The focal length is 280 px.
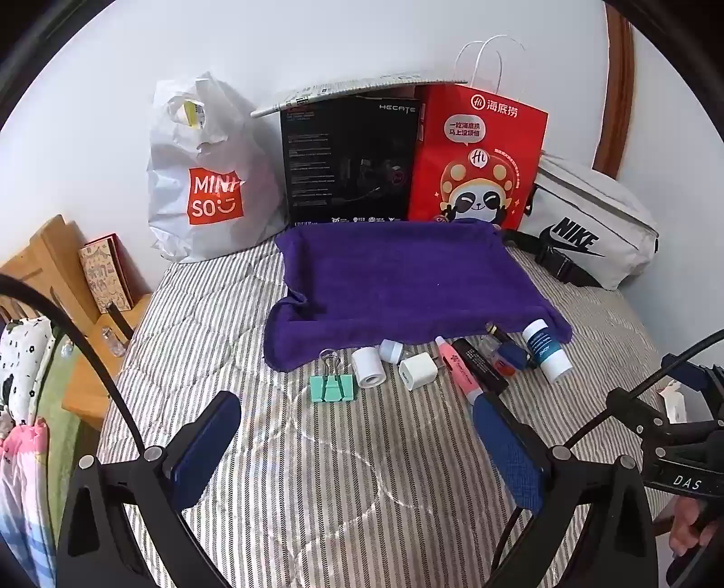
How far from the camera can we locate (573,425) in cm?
22.6

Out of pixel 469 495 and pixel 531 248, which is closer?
pixel 469 495

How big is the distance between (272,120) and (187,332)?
1.204ft

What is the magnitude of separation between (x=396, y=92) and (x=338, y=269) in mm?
295

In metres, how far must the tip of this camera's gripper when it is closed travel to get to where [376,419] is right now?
0.14

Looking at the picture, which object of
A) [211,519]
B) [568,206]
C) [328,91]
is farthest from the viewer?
[568,206]

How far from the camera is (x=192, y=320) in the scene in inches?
13.04

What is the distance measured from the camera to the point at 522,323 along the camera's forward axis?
0.31m

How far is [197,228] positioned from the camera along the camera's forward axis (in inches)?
13.90

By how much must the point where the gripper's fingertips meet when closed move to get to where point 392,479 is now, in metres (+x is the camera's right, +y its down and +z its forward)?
(0.030, 0.108, 0.077)

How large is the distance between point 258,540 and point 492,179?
0.57m

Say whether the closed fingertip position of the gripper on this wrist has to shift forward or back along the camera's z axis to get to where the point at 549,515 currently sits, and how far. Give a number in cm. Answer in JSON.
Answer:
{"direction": "back", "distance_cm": 8.8}

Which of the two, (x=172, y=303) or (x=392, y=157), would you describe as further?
(x=392, y=157)

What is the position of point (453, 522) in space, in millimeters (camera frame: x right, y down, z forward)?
(81, 176, 176)

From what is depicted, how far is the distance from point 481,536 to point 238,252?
505 millimetres

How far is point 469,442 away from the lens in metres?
0.23

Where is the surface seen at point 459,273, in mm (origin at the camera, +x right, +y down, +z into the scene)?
(152, -61, 395)

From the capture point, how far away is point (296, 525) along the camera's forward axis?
0.578 feet

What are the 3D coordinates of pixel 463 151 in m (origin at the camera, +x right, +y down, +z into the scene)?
(0.171, -0.261, 0.368)

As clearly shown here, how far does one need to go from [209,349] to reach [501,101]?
0.56 meters

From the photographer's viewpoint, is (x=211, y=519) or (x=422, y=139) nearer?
(x=211, y=519)

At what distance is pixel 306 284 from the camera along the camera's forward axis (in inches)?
14.06

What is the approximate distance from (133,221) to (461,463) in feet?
2.56

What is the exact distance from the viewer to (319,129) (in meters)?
0.34

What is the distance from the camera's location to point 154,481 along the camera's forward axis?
5.0 cm

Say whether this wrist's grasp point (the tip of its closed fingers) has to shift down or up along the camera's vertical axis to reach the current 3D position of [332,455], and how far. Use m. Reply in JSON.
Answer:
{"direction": "down", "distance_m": 0.091}

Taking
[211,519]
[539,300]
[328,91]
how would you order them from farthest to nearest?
1. [539,300]
2. [328,91]
3. [211,519]
